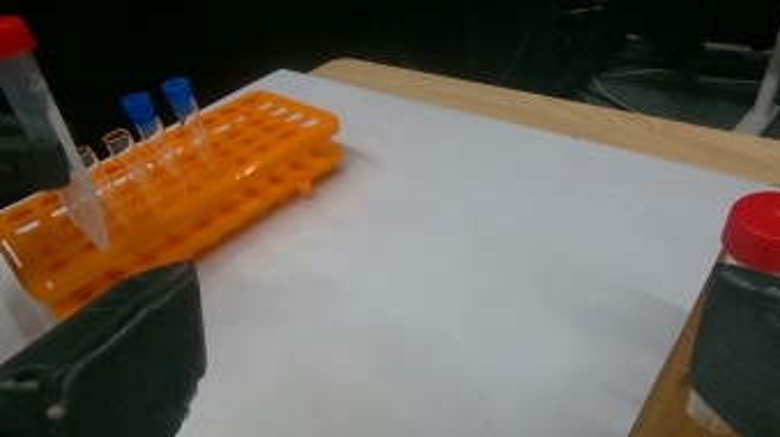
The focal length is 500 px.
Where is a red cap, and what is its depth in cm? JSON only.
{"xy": [776, 226], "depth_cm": 12.3}
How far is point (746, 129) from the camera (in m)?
1.41
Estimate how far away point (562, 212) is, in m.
0.34
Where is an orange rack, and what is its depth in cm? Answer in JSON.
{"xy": [180, 201], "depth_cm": 34.0}
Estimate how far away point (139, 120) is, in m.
0.30
